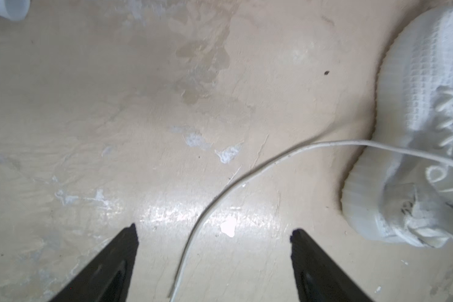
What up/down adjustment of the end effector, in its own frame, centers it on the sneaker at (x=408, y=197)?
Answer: Down: 4.4 cm.
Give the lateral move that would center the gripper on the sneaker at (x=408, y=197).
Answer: Right: 17.1 cm.
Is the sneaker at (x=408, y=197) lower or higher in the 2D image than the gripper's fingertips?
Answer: Higher.
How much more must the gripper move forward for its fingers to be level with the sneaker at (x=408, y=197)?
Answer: About 6.8 cm.
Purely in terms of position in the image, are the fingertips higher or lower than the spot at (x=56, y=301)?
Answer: Higher.
